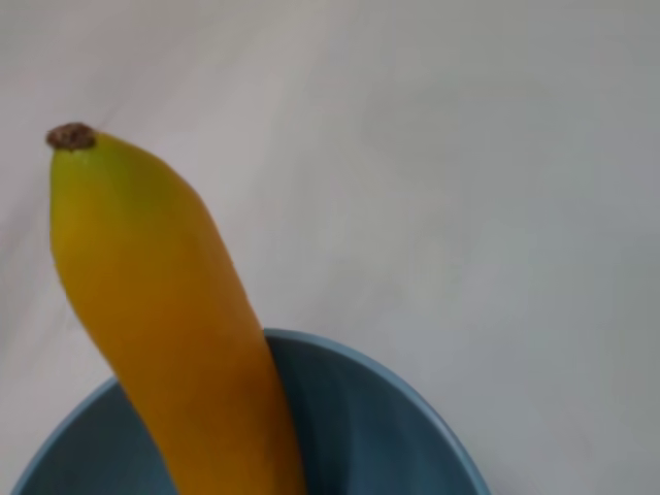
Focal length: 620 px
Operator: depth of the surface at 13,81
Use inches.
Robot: approximately 19.3in
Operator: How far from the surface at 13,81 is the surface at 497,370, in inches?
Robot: approximately 17.0in
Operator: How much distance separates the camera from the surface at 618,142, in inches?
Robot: approximately 11.7in
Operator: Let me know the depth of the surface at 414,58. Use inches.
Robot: approximately 14.4in
